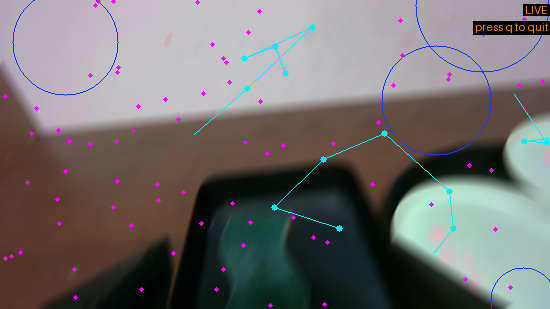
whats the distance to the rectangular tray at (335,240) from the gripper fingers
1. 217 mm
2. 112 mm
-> 1
